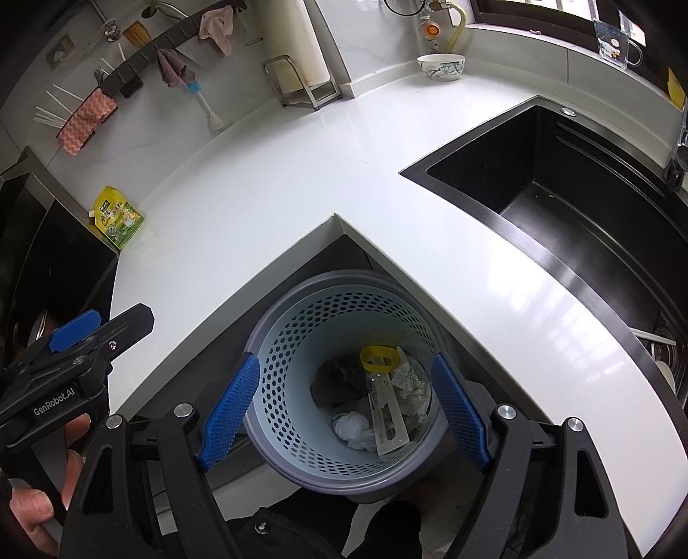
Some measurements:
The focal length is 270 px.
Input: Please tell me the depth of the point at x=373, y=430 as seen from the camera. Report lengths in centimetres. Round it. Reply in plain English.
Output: 38 cm, roughly.
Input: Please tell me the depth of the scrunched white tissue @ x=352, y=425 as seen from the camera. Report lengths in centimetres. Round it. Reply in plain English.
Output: 38 cm, roughly.
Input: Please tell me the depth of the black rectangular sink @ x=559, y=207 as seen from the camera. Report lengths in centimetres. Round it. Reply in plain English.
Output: 41 cm, roughly.
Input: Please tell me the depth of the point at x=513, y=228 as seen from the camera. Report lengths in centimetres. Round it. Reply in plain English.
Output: 21 cm, roughly.
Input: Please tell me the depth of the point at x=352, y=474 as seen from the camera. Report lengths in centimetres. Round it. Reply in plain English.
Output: 25 cm, roughly.
